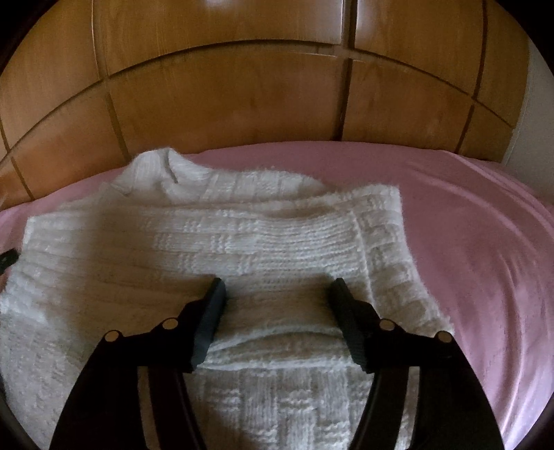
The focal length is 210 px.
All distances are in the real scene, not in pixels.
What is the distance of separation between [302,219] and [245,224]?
3.8 cm

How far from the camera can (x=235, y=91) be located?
280 millimetres

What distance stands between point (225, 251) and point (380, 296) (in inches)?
3.89

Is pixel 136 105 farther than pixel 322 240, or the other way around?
pixel 136 105

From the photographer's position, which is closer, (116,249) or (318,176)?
(116,249)

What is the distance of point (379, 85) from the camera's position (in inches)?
11.48

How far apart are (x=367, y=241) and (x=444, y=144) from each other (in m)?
0.501

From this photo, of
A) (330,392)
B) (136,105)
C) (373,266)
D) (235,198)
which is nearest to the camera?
(330,392)

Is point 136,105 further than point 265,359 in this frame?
Yes

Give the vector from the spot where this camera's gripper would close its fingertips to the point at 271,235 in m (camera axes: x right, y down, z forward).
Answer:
(-0.006, -0.033, 0.008)

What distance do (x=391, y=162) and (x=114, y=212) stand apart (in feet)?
1.209

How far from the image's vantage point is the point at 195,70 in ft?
0.783

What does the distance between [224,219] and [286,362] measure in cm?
9.9

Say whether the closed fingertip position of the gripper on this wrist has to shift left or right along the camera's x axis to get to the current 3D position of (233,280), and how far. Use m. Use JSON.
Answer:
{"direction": "left", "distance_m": 0.028}

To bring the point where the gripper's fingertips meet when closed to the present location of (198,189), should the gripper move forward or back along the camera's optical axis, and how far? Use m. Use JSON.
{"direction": "forward", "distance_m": 0.058}

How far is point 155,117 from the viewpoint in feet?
0.913

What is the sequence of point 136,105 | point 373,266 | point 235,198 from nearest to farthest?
1. point 373,266
2. point 235,198
3. point 136,105

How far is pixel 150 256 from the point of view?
0.130m

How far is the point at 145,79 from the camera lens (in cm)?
22.5

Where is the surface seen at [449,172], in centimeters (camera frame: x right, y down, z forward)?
(32.0, -10.9, 30.1)

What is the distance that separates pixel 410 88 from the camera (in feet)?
0.957

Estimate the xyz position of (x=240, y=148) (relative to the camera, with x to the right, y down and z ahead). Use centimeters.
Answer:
(-6.2, -12.8, 31.6)

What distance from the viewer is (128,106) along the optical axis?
0.247m

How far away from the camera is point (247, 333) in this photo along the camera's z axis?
9.5 centimetres

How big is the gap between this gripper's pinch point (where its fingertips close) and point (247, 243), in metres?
0.035

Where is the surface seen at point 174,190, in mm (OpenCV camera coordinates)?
(-101, -38, 186)

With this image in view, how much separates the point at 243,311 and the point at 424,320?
102mm
